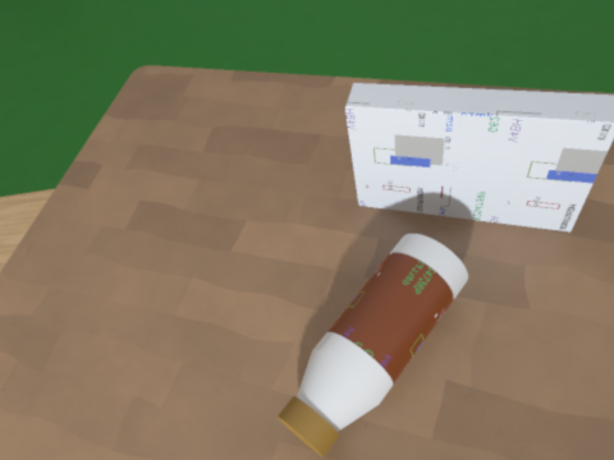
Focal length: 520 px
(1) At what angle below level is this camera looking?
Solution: roughly 55 deg
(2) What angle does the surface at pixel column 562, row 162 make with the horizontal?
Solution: roughly 90 deg
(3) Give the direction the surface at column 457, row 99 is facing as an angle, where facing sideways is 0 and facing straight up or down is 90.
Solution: roughly 90 deg
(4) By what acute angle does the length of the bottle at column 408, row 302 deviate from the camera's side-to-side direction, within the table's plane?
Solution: roughly 51 deg
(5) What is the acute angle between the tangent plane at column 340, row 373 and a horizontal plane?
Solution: roughly 21 deg
